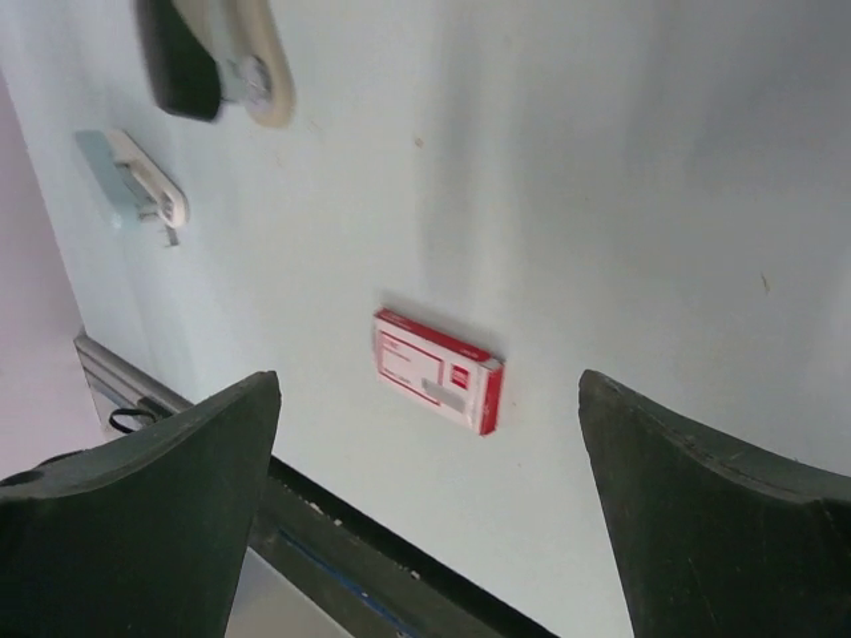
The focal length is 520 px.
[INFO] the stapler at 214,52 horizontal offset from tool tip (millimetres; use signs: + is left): +100
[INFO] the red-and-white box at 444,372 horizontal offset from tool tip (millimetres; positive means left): -7
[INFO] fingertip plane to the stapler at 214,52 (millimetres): 169
